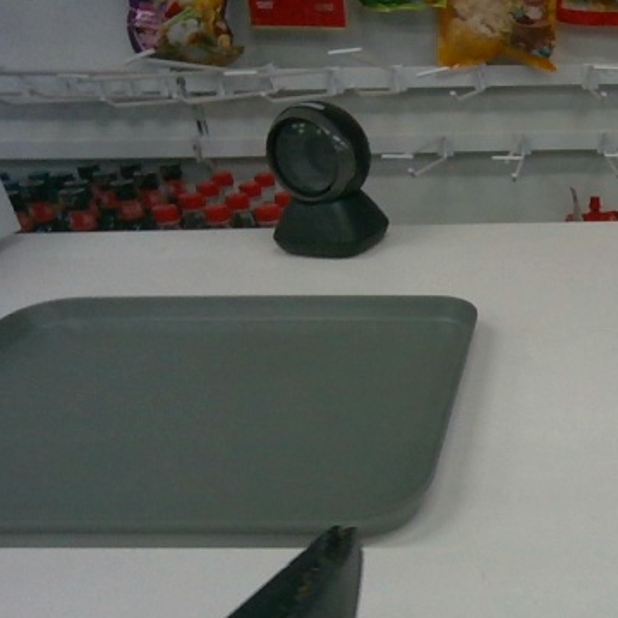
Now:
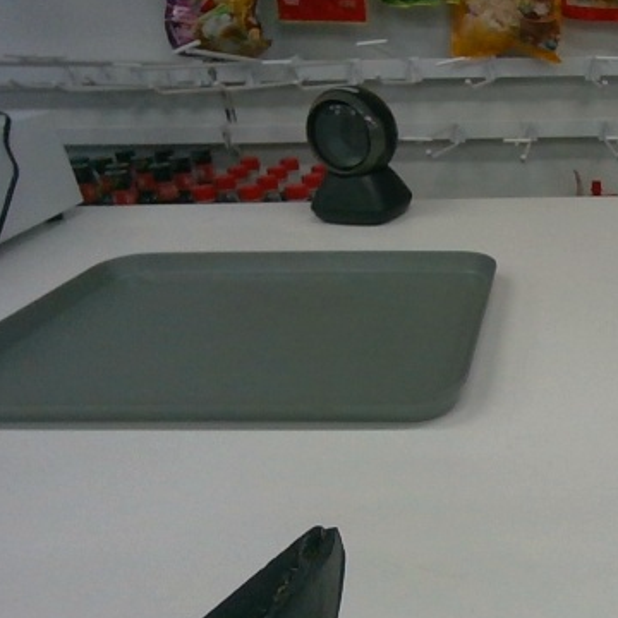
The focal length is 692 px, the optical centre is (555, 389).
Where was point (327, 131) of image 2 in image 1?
[290, 152]
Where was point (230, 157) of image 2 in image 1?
[202, 172]
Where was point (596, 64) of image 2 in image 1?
[594, 73]
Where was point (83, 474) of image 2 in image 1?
out of view
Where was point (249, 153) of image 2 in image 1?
[223, 168]
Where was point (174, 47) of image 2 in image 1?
[135, 54]
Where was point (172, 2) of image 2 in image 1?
[135, 6]
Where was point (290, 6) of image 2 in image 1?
[264, 10]
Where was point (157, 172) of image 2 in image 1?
[118, 190]
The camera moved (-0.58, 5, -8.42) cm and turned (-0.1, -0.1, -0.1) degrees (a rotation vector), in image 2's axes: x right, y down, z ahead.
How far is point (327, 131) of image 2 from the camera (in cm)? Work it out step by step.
Match in image 1: (290, 152)
Lens distortion: small
With the camera's turn undone = (290, 152) rotated by (0.1, 0.1, 0.1) degrees = (292, 150)
Disparity in x = 292 - 327 = -35 px
Pixels from centre = 292 - 555 = -263 px
Depth = (focal length * move right - pixels from centre * move ahead) / disparity = (692 * (-0.58) - (-263) * (-8.42)) / (-35) = (-401.36 - 2214.46) / (-35) = -2615.82 / (-35) = 74.7 cm
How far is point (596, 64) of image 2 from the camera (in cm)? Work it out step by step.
Match in image 1: (594, 73)
Lens distortion: small
With the camera's turn undone = (594, 73) rotated by (0.1, 0.1, 0.1) degrees = (596, 72)
Disparity in y = 72 - 64 = 8 px, too small to triangulate
Depth by eye ~ 117.7 cm
